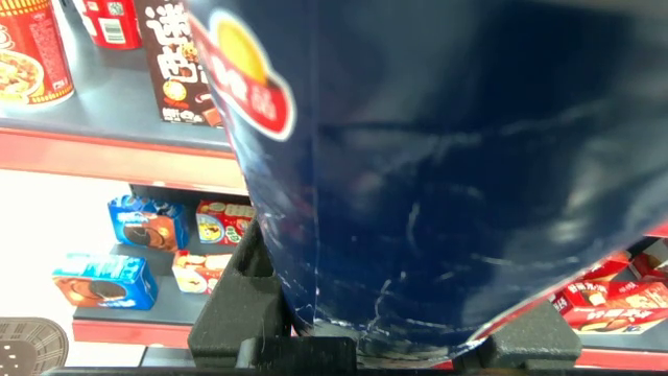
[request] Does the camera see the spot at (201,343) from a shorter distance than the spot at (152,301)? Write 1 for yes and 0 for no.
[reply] 1
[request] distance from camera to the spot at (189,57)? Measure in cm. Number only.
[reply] 30.3
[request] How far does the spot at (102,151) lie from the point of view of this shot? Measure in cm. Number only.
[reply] 32.2
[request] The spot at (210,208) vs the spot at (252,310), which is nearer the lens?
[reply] spot at (252,310)
